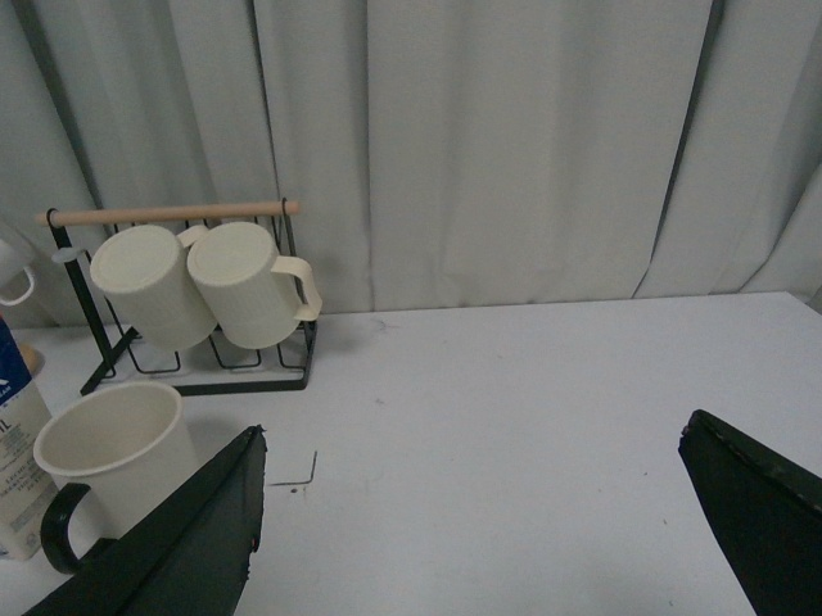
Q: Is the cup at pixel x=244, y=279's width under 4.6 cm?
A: no
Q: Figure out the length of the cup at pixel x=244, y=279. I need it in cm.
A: 11.7 cm
